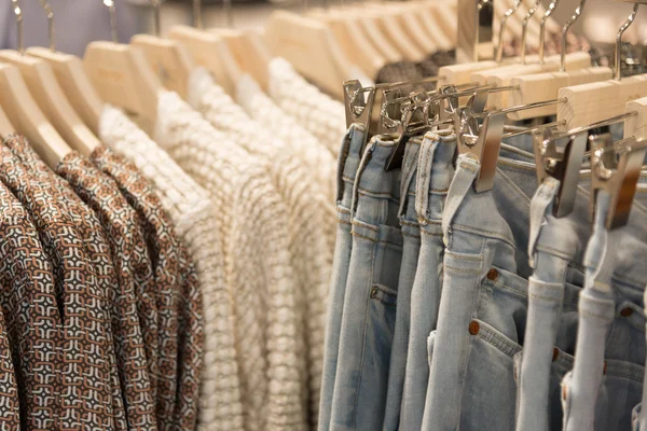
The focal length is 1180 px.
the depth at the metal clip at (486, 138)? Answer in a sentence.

Measured from the camera, the metal clip at (486, 138) is 930 mm away.

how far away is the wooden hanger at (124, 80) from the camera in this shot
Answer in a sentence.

In camera coordinates, the wooden hanger at (124, 80) has a depth of 1291 mm.

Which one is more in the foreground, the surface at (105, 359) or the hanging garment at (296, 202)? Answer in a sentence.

For the surface at (105, 359) versus the hanging garment at (296, 202), closer to the camera is the surface at (105, 359).

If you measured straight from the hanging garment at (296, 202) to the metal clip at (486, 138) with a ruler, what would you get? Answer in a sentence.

The distance separating the hanging garment at (296, 202) and the metal clip at (486, 138) is roughly 336 mm.

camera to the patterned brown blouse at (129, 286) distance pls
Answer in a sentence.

The depth of the patterned brown blouse at (129, 286) is 1087 mm.

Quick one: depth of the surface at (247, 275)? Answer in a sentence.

The surface at (247, 275) has a depth from the camera of 1192 mm.

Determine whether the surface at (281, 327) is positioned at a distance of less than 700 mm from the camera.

no

